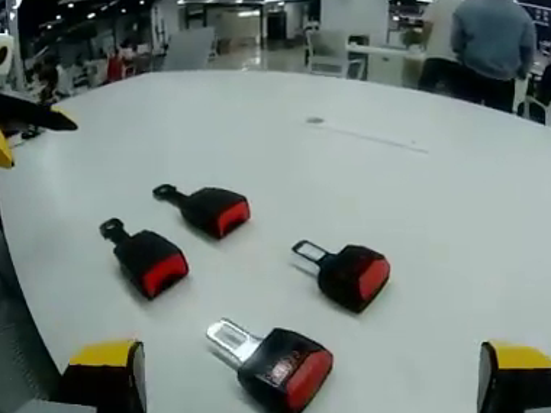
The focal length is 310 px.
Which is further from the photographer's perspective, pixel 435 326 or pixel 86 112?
pixel 86 112

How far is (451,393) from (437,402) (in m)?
0.01

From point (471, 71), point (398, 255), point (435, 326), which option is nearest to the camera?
point (435, 326)

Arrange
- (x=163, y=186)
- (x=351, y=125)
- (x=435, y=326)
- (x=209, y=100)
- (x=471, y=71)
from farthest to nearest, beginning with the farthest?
1. (x=471, y=71)
2. (x=209, y=100)
3. (x=351, y=125)
4. (x=163, y=186)
5. (x=435, y=326)

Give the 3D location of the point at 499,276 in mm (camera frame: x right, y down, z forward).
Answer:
(235, 73, 255)

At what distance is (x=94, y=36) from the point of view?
16.768 feet

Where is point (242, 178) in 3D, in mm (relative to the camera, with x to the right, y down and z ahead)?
(-49, -41, 455)

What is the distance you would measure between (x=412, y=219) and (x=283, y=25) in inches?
281.53

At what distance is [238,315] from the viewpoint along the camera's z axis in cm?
24.4

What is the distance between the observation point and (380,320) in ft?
0.75

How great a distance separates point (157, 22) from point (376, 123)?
6.96 meters

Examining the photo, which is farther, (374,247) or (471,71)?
(471,71)

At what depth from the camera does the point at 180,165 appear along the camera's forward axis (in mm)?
510

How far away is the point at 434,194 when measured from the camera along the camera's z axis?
40.3cm

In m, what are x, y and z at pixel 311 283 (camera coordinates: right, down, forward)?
(0.032, 0.070, 0.271)

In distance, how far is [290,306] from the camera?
0.25 metres

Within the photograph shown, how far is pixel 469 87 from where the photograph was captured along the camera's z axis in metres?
1.52

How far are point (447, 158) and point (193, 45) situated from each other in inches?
70.28

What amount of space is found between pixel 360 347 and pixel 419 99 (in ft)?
3.46

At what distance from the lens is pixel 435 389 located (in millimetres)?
169

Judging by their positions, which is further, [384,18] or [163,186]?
[384,18]

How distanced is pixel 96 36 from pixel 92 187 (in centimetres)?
697.9

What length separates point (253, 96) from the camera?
0.99m
